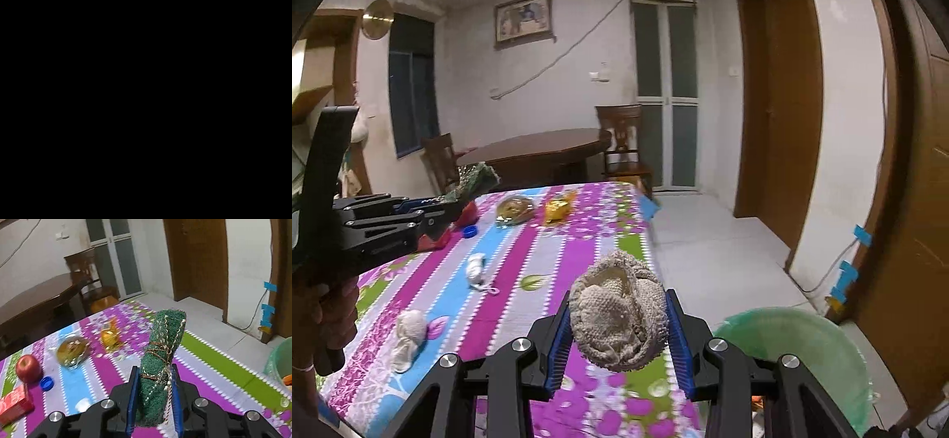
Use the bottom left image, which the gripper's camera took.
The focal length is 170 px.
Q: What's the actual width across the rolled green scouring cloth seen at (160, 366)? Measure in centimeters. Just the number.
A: 2.3
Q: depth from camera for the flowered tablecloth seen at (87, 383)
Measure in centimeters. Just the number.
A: 34.2
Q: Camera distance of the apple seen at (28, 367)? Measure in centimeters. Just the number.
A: 33.7
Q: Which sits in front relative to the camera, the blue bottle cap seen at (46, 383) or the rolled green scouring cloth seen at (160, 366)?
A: rolled green scouring cloth
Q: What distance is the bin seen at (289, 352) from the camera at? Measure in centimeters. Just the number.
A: 37.3
